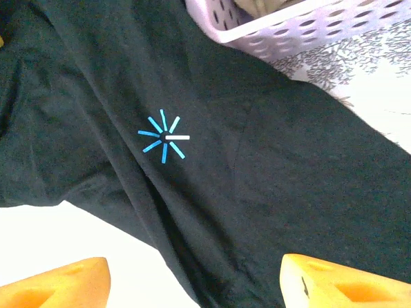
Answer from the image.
forward distance from the jaw tips along the gripper's axis to the black garment located at (280, 172) (meters) = 0.124
the black garment located at (280, 172) horizontal offset from tool tip (meters) = 0.071 right
